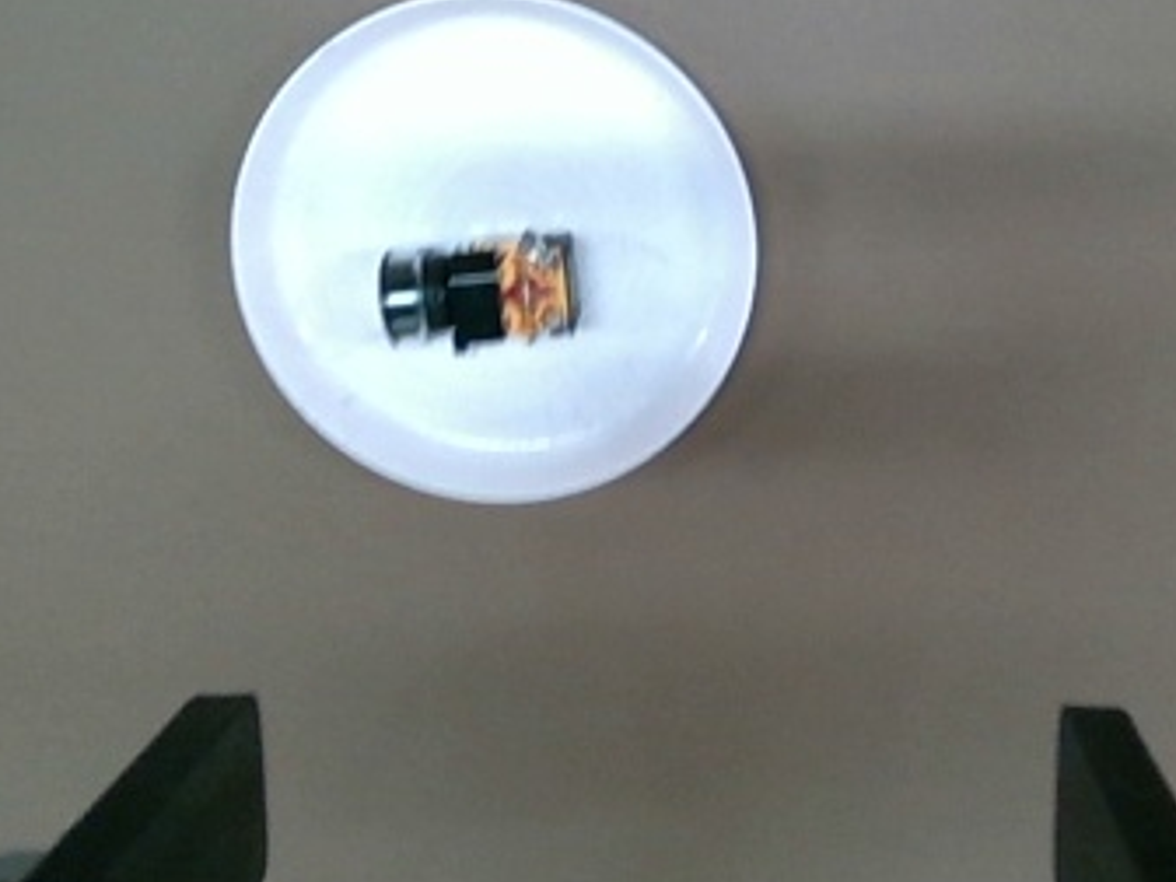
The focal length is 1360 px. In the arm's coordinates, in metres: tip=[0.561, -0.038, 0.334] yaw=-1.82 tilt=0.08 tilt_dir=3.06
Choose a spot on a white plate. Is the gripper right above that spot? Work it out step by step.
White plate: pixel (467, 117)
Spot straight below the gripper: (710, 239)
Gap right in the image ~ -0.086 m
Gap up in the image ~ 0.044 m
Image right, in the arm's axes = (cos(yaw), sin(yaw)) = (cos(-1.82), sin(-1.82)) = (-0.247, -0.969)
Image up, in the arm's axes = (-sin(yaw), cos(yaw)) = (0.969, -0.247)
Move = gap right * image right + gap up * image up = -0.086 * (-0.247, -0.969) + 0.044 * (0.969, -0.247) = (0.064, 0.072) m
New position = tip + move = (0.561, -0.038) + (0.064, 0.072) = (0.625, 0.034) m
Distance to move = sqrt(0.064**2 + 0.072**2) = 0.096 m
Lined up (within 0.02 m)? 0.096 >= 0.02, so no
